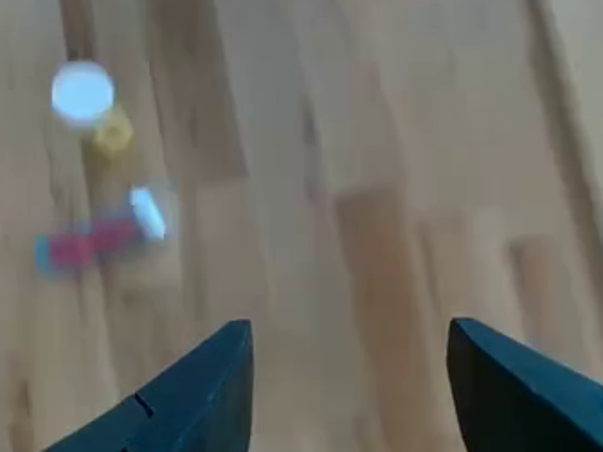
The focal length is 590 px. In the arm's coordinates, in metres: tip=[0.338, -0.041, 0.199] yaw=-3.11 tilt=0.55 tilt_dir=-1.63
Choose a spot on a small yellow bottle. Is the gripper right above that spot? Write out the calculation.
Small yellow bottle: at (87, 108)
Going straight down, the gripper lands at: (305, 350)
Offset right in the image ≈ -0.102 m
Offset up in the image ≈ 0.107 m
Image right, in the arm's axes = (cos(yaw), sin(yaw)) = (cos(-3.11), sin(-3.11)) = (-1.000, -0.032)
Image up, in the arm's axes = (-sin(yaw), cos(yaw)) = (0.032, -1.000)
Move = offset right * image right + offset up * image up = -0.102 * (-1.000, -0.032) + 0.107 * (0.032, -1.000) = (0.105, -0.104) m
New position = tip + move = (0.338, -0.041) + (0.105, -0.104) = (0.443, -0.145) m
Length of the move = sqrt(0.105^2 + (-0.104)^2) = 0.148 m
Lined up (within 0.02 m)? 0.148 >= 0.02, so no
